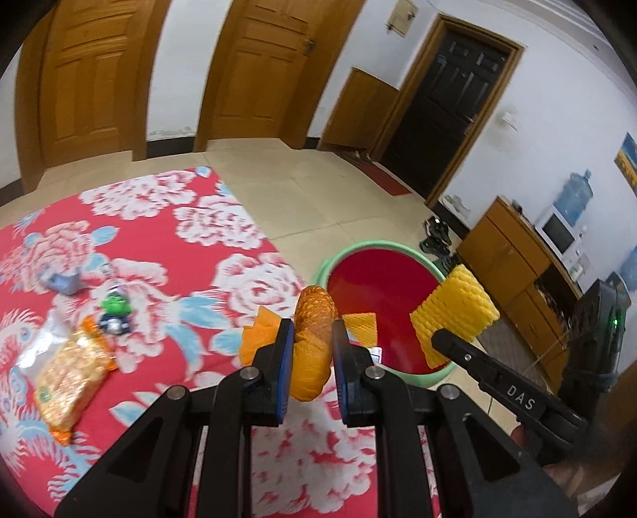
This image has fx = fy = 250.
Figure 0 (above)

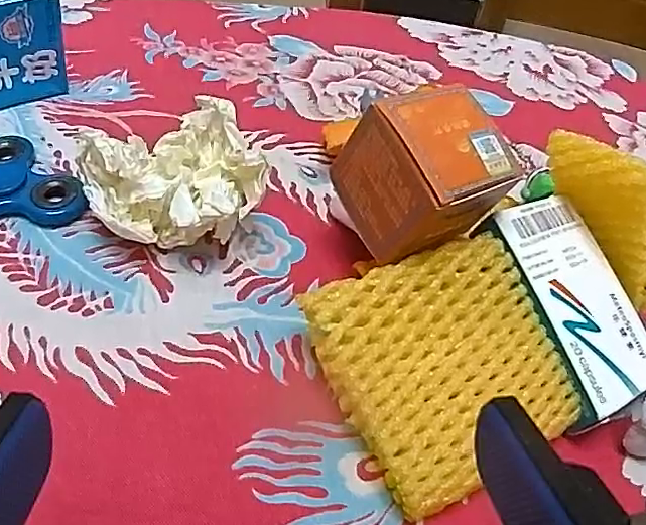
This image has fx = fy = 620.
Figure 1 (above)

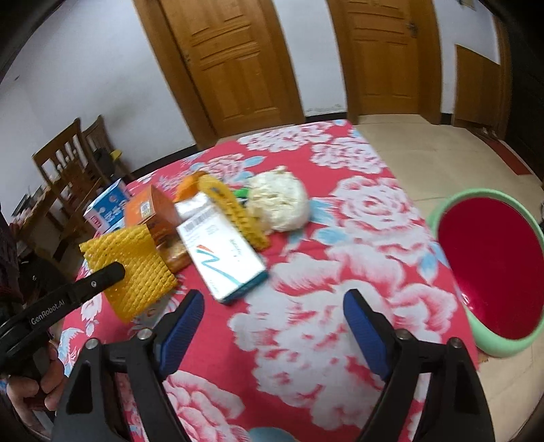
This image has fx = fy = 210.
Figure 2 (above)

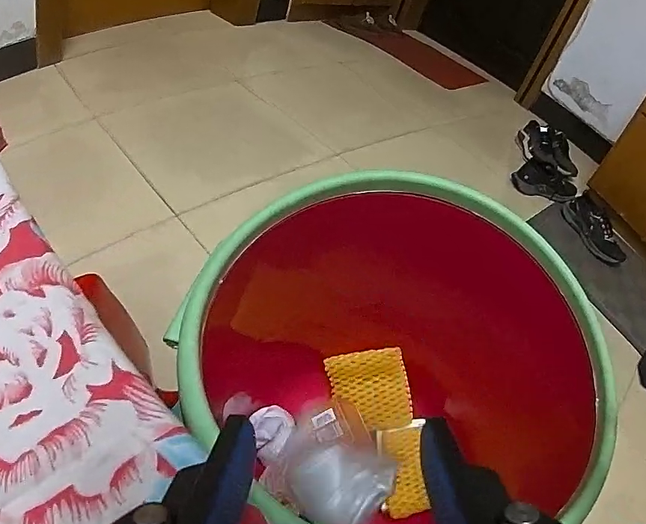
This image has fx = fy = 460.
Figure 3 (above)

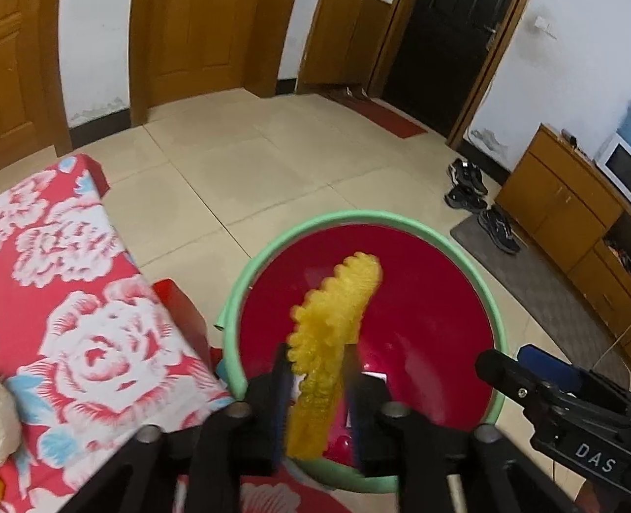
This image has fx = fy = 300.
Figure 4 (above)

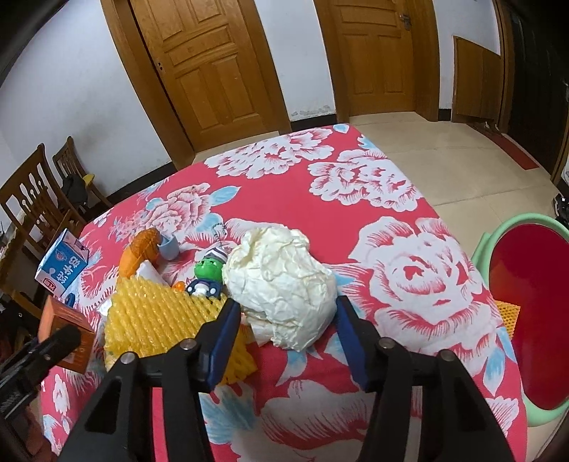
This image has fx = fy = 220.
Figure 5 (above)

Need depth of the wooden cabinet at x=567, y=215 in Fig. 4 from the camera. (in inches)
43.7 in

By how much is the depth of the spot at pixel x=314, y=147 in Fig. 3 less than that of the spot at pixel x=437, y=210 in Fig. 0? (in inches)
34.3 in

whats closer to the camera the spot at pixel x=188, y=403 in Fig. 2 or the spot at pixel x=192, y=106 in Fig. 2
the spot at pixel x=188, y=403 in Fig. 2

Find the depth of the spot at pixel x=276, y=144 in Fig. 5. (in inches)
11.1 in

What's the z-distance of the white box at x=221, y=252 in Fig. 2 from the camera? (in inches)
7.0 in

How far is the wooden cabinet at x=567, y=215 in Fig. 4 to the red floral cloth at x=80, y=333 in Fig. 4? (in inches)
67.8 in

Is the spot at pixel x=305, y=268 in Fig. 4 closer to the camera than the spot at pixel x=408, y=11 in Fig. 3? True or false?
true

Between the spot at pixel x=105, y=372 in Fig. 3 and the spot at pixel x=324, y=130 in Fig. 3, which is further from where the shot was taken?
the spot at pixel x=324, y=130 in Fig. 3

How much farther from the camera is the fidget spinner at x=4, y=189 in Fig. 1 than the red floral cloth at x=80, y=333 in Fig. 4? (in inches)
4.2 in

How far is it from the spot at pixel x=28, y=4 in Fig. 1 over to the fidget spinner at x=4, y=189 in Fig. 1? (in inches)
4.1 in

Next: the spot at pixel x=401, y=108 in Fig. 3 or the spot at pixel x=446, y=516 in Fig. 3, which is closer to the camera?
the spot at pixel x=446, y=516 in Fig. 3

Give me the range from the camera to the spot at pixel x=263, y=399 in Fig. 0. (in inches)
2.7 in

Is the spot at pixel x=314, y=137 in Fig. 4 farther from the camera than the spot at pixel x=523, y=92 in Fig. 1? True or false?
true

